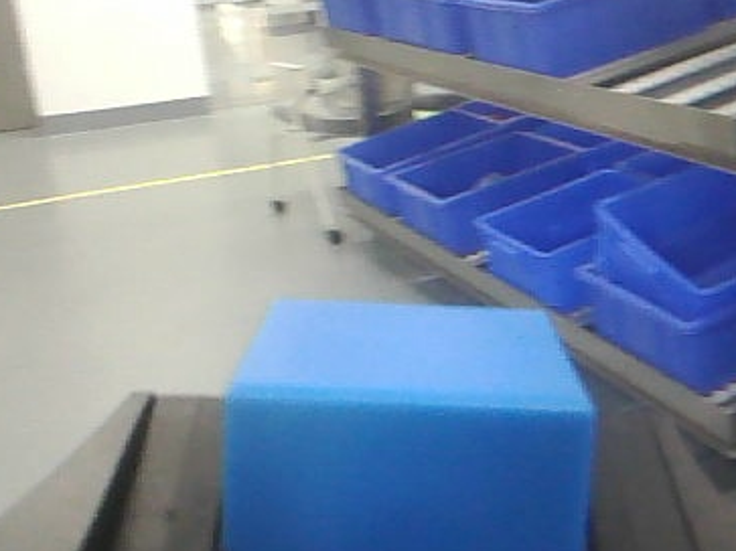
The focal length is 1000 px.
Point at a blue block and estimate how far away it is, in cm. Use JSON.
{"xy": [410, 444], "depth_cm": 9.0}
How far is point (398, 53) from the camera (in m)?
2.539
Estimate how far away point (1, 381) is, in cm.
251.8
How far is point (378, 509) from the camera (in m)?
0.093
